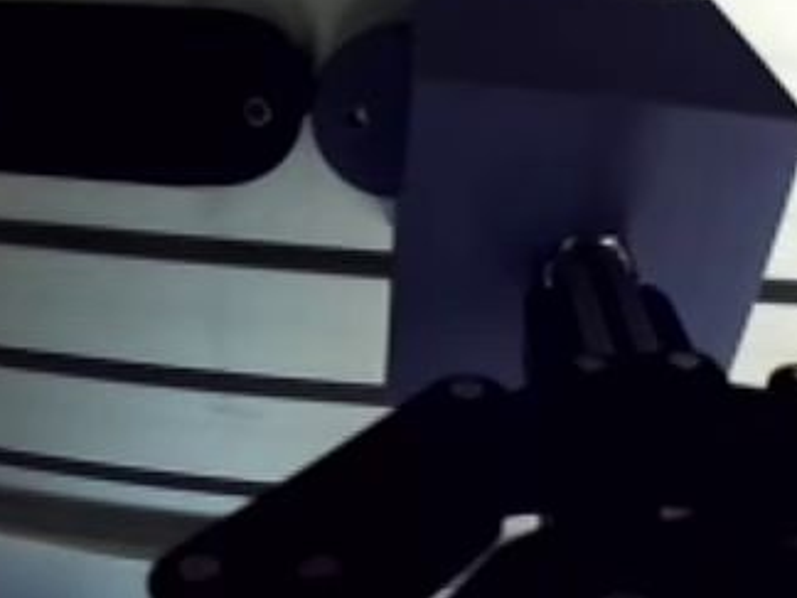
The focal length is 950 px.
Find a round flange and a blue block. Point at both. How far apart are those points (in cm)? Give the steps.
Round flange: at (357, 141), depth ≈ 23.4 cm
Blue block: at (581, 129), depth ≈ 16.7 cm
Gap across the image ≈ 4.5 cm
Depth gap = 23.4 − 16.7 = 6.7 cm
Straight-line distance = √(gap across the image² + depth gap²) = √(4.5² + 6.7²) = 8.1 cm
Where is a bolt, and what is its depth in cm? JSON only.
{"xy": [598, 281], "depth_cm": 16.5}
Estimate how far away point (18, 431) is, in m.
0.304
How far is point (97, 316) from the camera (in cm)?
27.6
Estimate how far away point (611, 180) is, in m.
0.172
